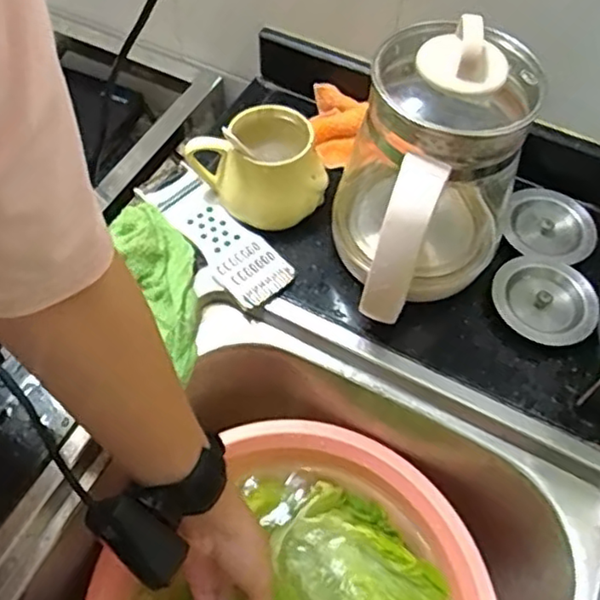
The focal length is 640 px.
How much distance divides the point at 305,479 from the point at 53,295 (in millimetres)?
365

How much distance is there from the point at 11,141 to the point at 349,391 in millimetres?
399

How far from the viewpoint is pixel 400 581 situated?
1.833ft

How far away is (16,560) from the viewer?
1.441 feet

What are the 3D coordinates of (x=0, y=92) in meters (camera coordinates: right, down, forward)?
(-0.114, -0.079, 0.235)

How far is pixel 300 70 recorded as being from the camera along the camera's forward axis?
64.6cm

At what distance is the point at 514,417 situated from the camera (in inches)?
19.44

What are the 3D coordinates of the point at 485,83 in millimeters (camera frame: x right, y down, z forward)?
(117, -136, 395)

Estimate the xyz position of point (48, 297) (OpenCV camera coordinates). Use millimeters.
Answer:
(-124, -2, 313)

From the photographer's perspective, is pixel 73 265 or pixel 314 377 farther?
pixel 314 377

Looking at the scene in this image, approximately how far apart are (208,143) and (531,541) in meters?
0.411

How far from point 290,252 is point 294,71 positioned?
216 millimetres

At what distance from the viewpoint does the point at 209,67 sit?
2.351 feet

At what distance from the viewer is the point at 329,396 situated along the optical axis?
585 mm

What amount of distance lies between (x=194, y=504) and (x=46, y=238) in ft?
0.770

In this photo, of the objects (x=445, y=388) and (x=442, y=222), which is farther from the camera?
(x=442, y=222)

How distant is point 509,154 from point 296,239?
0.198 meters

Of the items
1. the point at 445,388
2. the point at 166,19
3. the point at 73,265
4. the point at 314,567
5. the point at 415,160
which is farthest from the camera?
the point at 166,19

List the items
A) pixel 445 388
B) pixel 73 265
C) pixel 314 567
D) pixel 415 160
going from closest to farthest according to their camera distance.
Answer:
pixel 73 265 < pixel 415 160 < pixel 445 388 < pixel 314 567

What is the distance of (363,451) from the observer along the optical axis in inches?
22.54

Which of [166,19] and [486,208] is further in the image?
[166,19]

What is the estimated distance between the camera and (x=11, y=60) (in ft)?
0.763

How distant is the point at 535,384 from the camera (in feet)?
1.668
